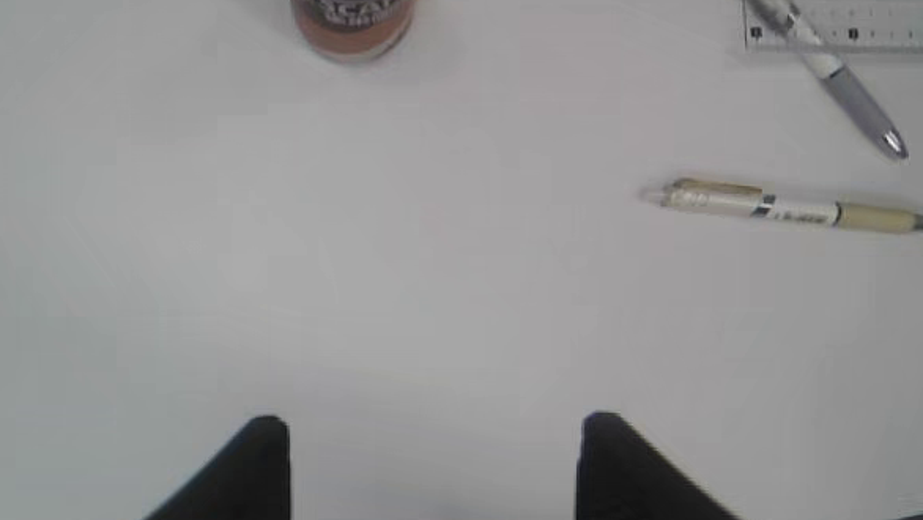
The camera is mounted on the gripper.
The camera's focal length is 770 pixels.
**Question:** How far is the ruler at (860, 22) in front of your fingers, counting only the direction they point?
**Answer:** Still 30.8 cm.

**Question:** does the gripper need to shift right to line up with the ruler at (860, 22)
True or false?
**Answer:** true

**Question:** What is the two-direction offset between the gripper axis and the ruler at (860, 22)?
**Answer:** It's 21.5 cm right and 4.6 cm up.

